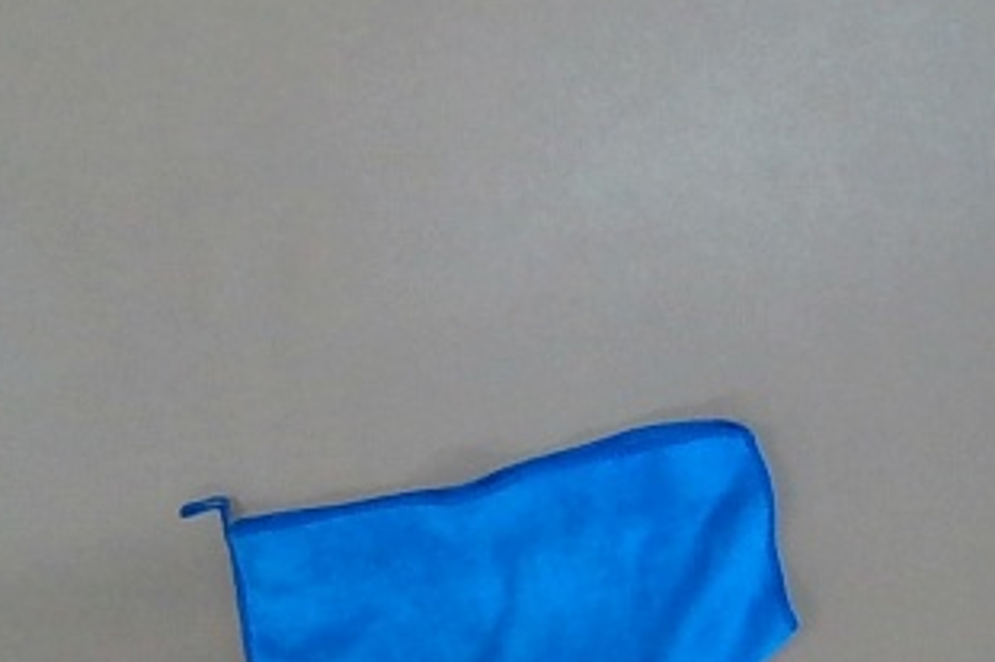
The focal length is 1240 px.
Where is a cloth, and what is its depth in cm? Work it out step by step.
Location: (590, 590)
Edge pixels: (244, 644), (774, 556)
Apparent size = √((774 − 244)² + (644 − 556)²) = 537 px
Actual size ≈ 28.5 cm
Distance = focal length × actual size ÷ apparent size = 1240 × 28.5 ÷ 537 = 65.8 cm
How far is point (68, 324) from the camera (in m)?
0.643
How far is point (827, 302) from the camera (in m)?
0.638
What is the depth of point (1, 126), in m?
0.630
